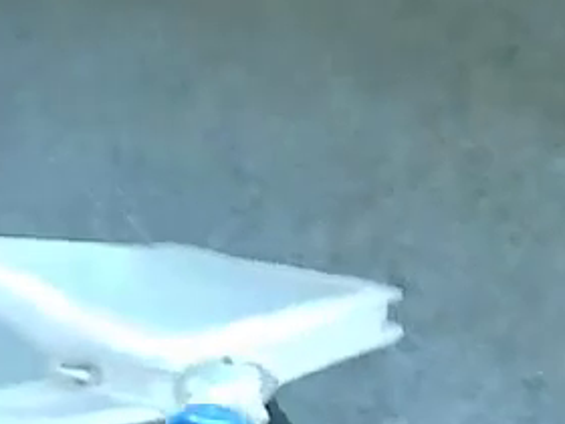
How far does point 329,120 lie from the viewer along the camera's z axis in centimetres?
46.9

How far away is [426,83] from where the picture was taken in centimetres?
47.5

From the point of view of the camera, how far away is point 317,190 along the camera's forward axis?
0.442 metres

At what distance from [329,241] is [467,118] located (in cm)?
9.6

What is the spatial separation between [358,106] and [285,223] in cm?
8.0

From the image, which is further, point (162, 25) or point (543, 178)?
point (162, 25)

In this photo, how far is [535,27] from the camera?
1.598 ft

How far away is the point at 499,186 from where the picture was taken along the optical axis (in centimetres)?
42.8

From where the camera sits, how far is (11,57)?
21.06 inches

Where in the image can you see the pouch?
[109,318]

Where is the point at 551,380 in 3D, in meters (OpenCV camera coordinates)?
(0.109, 0.068, 0.366)

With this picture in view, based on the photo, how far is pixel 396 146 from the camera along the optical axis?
0.452 metres

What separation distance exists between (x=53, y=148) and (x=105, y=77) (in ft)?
0.177

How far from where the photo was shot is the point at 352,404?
1.217ft

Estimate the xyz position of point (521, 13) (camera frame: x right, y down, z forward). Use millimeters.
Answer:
(125, -103, 495)

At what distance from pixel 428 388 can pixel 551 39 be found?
0.682 feet

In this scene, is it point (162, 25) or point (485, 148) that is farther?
point (162, 25)
